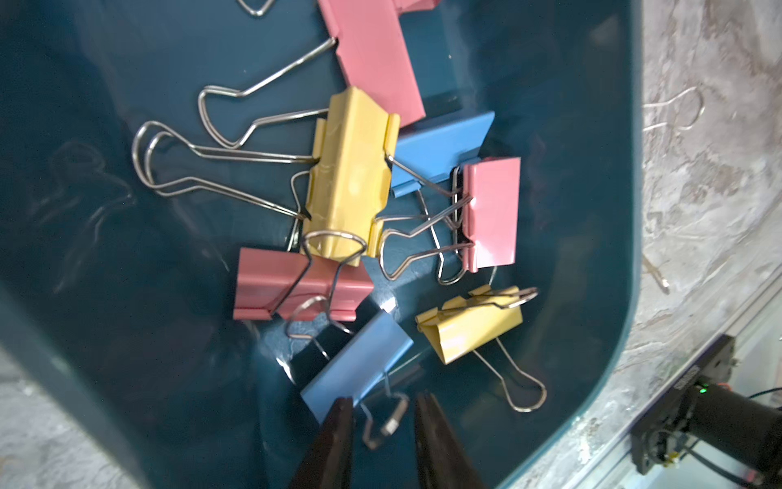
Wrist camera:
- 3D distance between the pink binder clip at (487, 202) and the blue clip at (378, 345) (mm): 79
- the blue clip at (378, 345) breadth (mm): 21
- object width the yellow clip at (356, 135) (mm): 24
